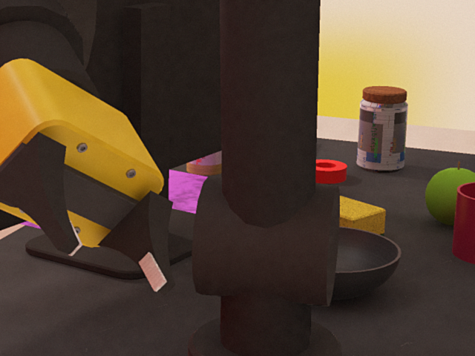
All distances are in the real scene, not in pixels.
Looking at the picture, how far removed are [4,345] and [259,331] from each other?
0.26 m

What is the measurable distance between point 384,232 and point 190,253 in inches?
10.22

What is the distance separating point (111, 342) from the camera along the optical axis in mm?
1041

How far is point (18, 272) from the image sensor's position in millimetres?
1210

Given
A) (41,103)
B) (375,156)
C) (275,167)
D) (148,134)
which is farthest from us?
(375,156)

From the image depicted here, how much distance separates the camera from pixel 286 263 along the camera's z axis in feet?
2.93

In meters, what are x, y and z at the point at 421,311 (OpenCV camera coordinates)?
(0.187, 0.136, 1.132)

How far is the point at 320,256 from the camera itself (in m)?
0.89

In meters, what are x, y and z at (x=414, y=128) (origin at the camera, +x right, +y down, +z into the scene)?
(0.929, -0.259, 5.840)

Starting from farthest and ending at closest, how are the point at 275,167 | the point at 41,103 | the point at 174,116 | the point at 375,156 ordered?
the point at 375,156
the point at 174,116
the point at 275,167
the point at 41,103

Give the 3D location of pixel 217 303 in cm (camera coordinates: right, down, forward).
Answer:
(-2.0, 12.9, 113.9)

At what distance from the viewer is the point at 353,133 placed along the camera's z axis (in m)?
5.71

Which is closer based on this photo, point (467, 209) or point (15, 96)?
point (15, 96)

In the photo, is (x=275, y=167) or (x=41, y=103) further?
(x=275, y=167)

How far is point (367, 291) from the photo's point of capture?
1136 mm

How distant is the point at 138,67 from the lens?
1224 millimetres

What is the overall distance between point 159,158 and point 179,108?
93mm

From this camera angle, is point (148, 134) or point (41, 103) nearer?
point (41, 103)

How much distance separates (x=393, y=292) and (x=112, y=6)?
1.414 ft

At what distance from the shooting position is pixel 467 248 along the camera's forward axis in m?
1.27

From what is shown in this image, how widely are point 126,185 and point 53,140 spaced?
0.194 ft

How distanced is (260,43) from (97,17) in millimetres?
399

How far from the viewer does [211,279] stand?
913 millimetres
